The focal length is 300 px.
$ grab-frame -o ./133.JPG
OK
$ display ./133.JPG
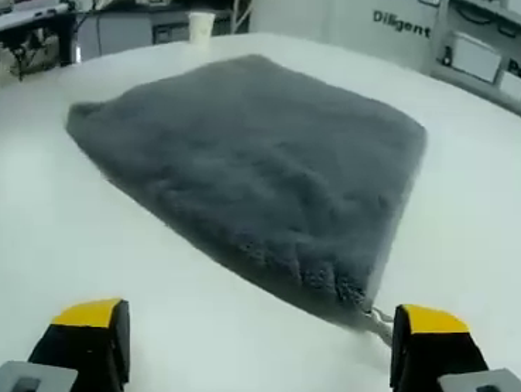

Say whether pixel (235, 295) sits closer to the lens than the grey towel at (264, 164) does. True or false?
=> true
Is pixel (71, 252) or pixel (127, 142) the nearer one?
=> pixel (71, 252)
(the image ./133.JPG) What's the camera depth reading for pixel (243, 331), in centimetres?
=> 13.7
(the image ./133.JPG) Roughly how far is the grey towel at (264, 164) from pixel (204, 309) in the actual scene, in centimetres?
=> 12.7
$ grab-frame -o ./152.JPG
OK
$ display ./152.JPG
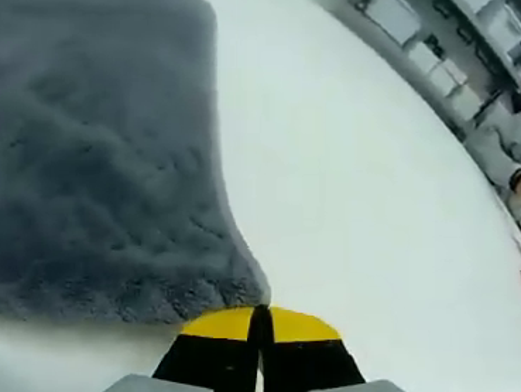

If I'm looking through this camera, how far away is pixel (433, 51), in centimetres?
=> 196.8
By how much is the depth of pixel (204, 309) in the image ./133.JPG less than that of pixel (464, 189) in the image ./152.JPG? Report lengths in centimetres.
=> 38.4
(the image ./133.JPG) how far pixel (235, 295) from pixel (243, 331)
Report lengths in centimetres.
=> 2.3
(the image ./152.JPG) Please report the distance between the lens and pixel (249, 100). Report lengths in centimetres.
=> 24.5
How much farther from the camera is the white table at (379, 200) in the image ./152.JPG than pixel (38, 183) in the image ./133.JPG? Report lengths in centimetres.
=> 8.2
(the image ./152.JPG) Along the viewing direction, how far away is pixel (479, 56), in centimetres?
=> 182.3
